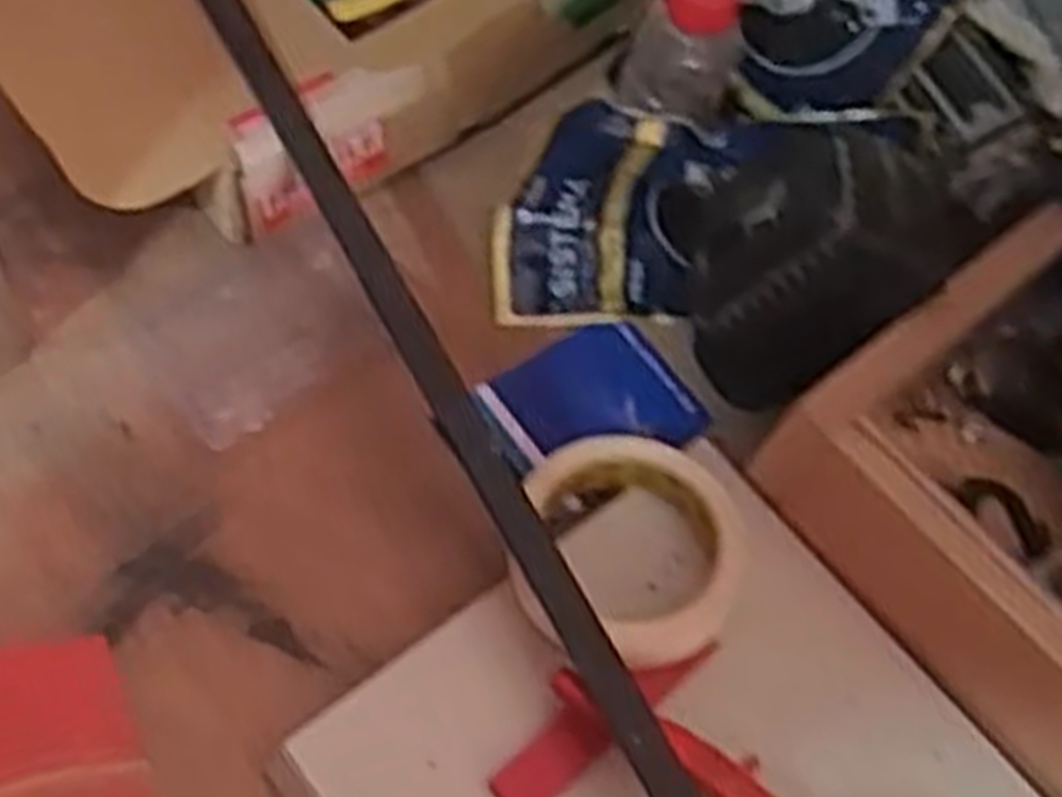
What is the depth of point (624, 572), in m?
0.583
